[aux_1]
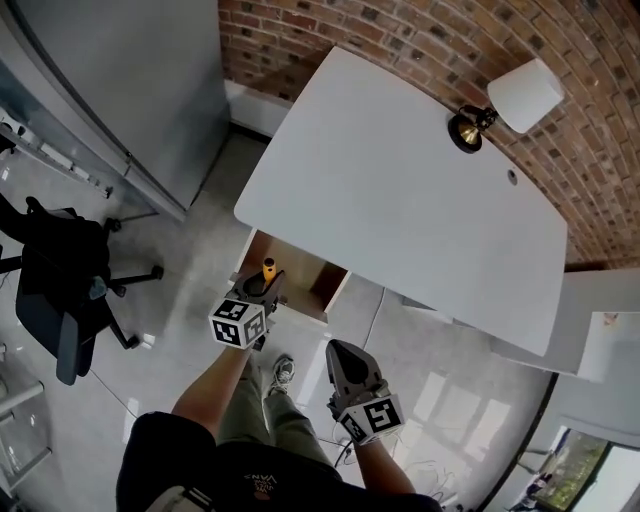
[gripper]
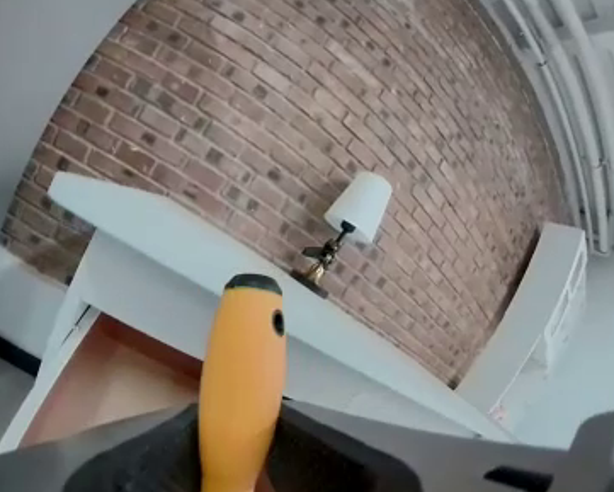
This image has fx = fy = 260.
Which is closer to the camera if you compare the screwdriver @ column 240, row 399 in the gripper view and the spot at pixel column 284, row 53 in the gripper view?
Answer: the screwdriver @ column 240, row 399 in the gripper view
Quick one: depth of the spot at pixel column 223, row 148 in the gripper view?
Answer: around 68.5 centimeters
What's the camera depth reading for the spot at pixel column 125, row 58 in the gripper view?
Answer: around 51.9 centimeters
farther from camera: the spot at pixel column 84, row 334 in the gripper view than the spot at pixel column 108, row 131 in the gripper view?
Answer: no
